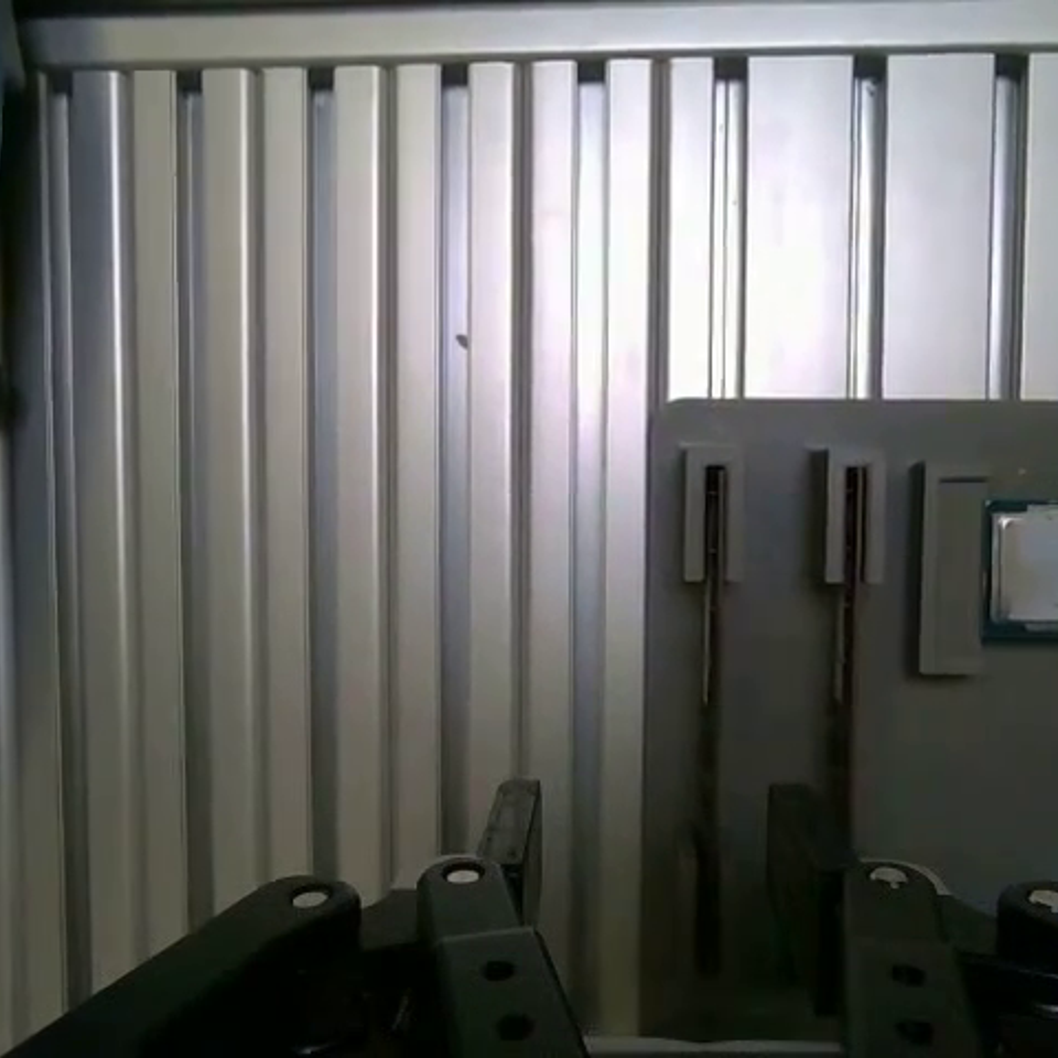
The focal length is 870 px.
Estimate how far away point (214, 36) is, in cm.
25.5
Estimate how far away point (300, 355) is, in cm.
25.8
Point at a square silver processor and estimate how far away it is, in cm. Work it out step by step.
Location: (1056, 549)
Endpoints: (1053, 505), (1053, 624)
Apparent size = 624 - 505 = 119 px
Physical size ~ 3.2 cm
Distance from the camera = focal length * physical size / apparent size = 870 * 3.2 / 119 = 23.4 cm
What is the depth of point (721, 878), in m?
0.25
